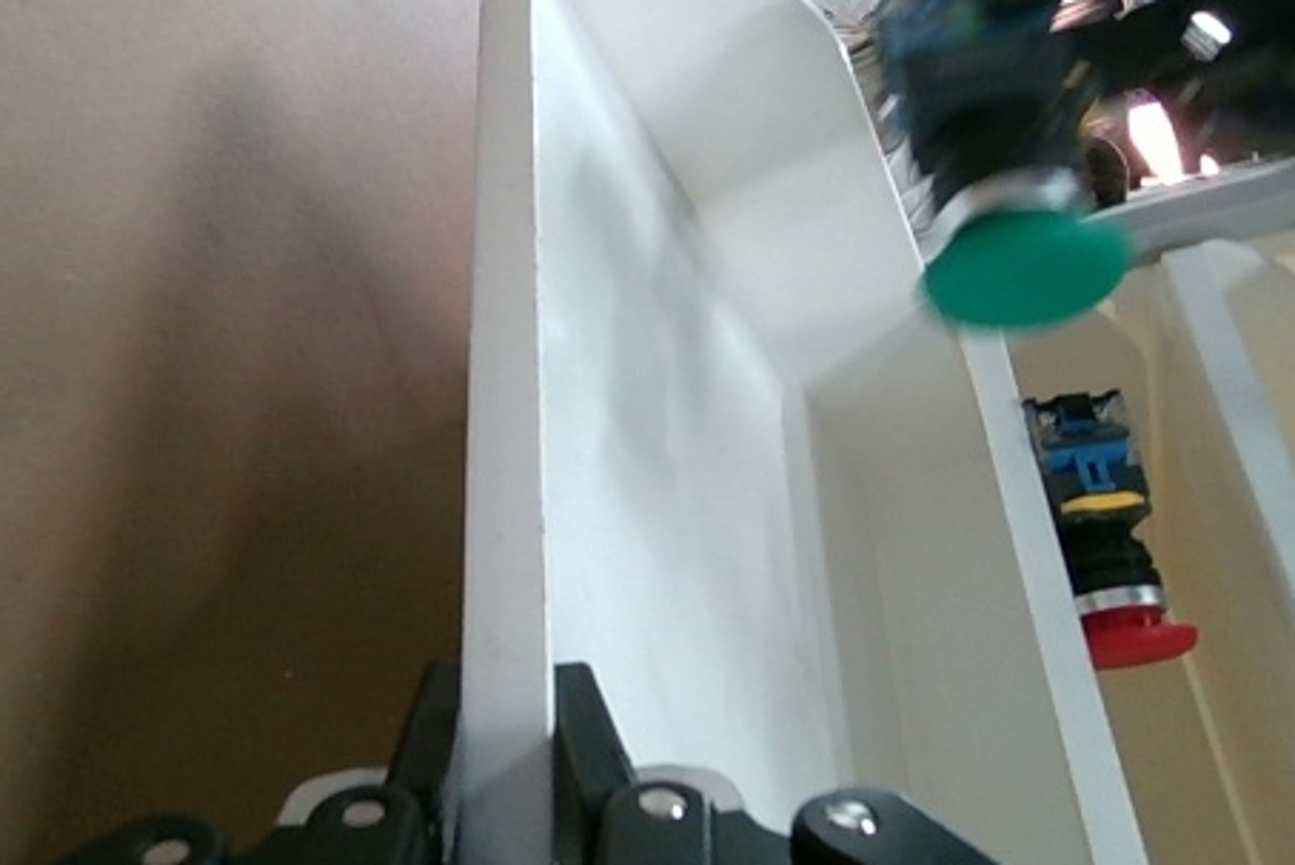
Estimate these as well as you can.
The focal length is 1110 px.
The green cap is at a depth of 262 millimeters.
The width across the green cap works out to 47 millimeters.
